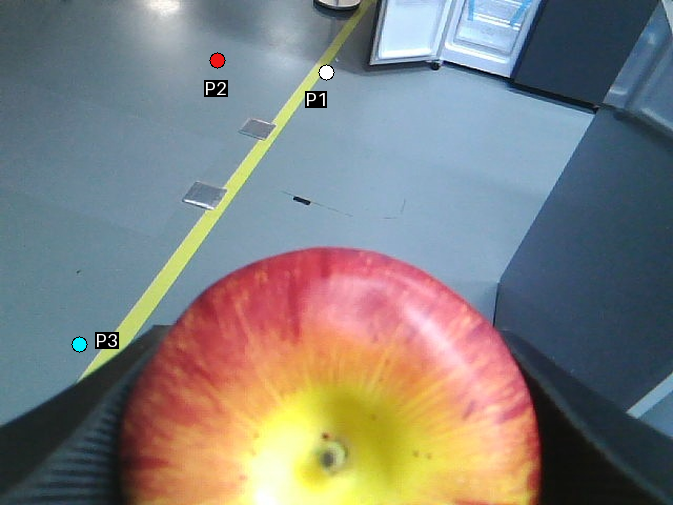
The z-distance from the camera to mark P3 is 1.4 m.
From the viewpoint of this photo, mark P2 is 2.4 m away.
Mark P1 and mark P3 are 1.7 m apart.
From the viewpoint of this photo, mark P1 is 2.5 m away.
